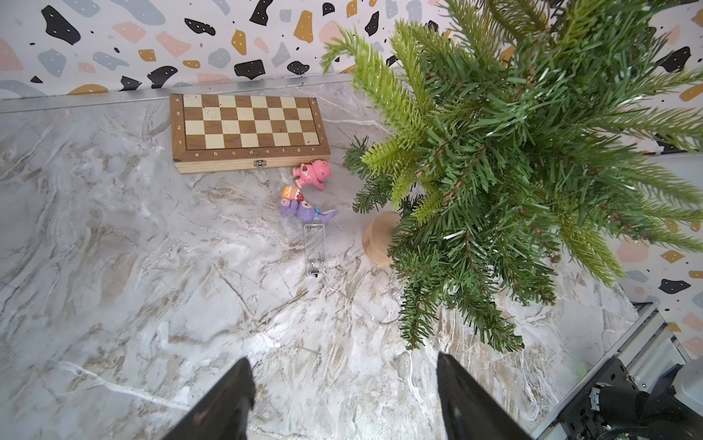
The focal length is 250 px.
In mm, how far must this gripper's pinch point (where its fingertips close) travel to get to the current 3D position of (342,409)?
297

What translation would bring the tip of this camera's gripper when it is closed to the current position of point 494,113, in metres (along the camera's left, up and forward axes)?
(-0.084, 0.113, 0.046)

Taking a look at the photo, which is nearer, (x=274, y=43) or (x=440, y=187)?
(x=440, y=187)

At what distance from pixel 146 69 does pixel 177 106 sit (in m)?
0.090

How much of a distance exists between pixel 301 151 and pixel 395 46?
0.931 ft

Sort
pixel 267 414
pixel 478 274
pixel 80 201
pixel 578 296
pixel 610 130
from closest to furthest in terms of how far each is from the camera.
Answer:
pixel 610 130 < pixel 478 274 < pixel 267 414 < pixel 80 201 < pixel 578 296

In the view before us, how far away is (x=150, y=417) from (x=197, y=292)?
13.3 cm

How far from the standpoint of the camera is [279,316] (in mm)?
351

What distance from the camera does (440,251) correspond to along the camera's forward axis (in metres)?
0.214

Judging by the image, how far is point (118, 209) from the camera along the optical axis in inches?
13.43

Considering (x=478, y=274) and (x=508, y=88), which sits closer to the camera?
(x=508, y=88)

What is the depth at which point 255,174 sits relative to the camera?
414mm

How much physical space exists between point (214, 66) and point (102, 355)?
17.32 inches

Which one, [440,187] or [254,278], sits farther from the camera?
[254,278]

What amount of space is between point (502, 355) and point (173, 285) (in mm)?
528

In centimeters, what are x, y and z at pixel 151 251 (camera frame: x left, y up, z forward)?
(26.6, -2.8, 33.5)

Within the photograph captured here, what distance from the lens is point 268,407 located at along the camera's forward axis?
0.313 metres

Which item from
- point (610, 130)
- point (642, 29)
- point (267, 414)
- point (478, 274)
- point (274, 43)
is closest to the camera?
point (642, 29)

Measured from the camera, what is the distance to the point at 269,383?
0.321 m

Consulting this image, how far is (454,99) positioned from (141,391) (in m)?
0.420

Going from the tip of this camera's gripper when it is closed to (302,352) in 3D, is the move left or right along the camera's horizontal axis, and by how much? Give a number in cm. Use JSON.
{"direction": "left", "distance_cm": 6.2}

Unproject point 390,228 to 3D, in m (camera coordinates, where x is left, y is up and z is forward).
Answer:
(-0.067, 0.000, 0.386)

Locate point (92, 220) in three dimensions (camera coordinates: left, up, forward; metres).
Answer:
(0.340, 0.011, 0.329)

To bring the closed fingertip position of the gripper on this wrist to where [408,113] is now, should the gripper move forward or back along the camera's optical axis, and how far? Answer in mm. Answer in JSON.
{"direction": "forward", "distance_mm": 61}

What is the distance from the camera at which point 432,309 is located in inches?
8.85

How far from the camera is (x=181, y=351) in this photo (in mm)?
308

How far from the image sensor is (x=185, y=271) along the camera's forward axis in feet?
1.110
